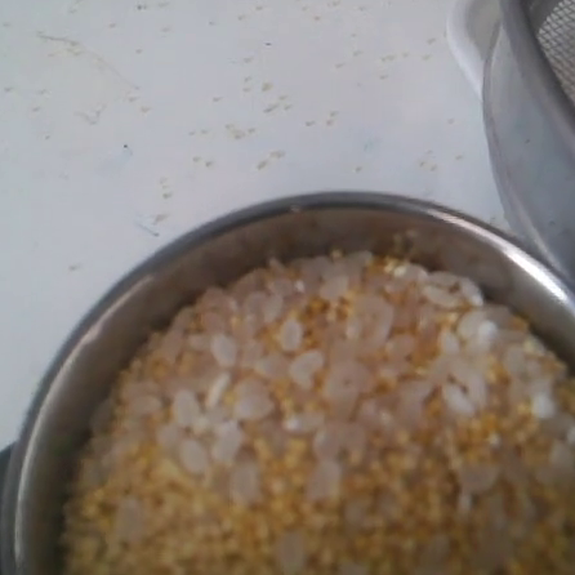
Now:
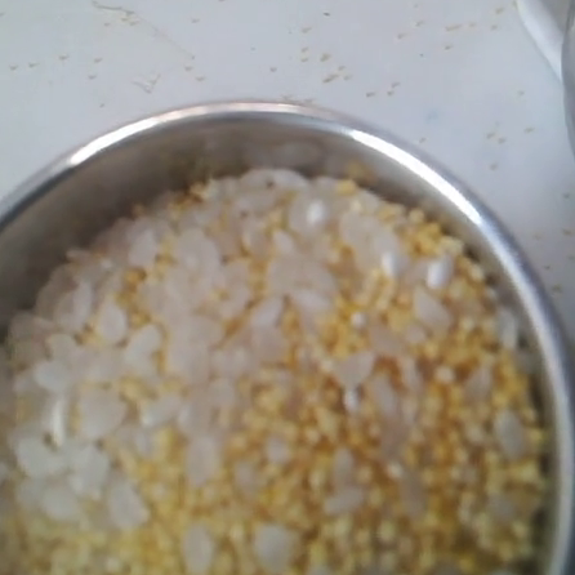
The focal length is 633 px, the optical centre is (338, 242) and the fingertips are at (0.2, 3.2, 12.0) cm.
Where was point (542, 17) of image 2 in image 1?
[468, 48]
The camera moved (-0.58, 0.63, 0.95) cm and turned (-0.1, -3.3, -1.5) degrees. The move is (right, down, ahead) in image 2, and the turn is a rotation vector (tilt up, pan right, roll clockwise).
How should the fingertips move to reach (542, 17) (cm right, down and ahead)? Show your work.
In image 1: (468, 48)
Lens distortion: small
With the camera's turn undone = (468, 48) rotated by (0.1, 3.3, 1.5) degrees = (512, 48)
Disparity in y = 48 − 17 = 31 px
Pixels from centre = 48 − 242 = -194 px
Depth = (focal length × move down − pixels from centre × move ahead) / disparity = (633 × 0.63 − (-194) × 0.95) / 31 = (398.79 − (-184.3)) / 31 = 583.09 / 31 = 18.8 cm
Right of the camera = (x − centre x) × depth / focal length = (542 − 338) × 18.8 / 633 = 6.1 cm
Down from the camera = (y − centre y) × depth / focal length = (17 − 242) × 18.8 / 633 = -6.7 cm
From the fingertips = (right, down, depth) − fingertips = (6.1, -6.7, 18.8) − (0.2, 3.2, 12.0) = (5.9, -9.9, 6.8) cm
Would closing now pinch that exact spot? no
